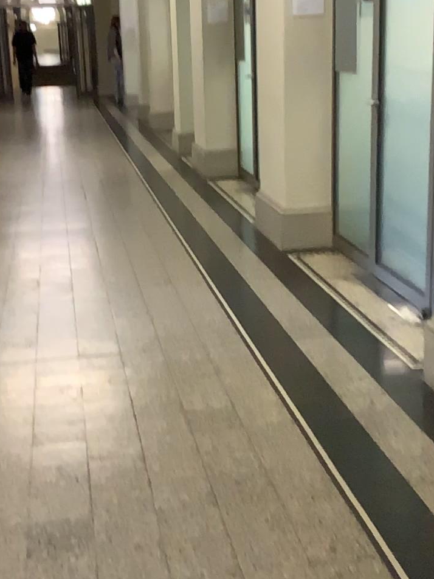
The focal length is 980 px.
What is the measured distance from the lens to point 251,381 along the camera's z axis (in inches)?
166

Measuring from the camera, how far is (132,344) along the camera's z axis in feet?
15.4

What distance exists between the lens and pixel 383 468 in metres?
3.38

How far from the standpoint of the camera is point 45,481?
3.33 metres

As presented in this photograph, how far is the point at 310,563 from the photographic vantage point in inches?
109

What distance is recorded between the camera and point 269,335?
4.81 meters

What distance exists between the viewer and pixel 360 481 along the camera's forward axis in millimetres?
3283

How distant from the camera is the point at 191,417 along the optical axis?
152 inches
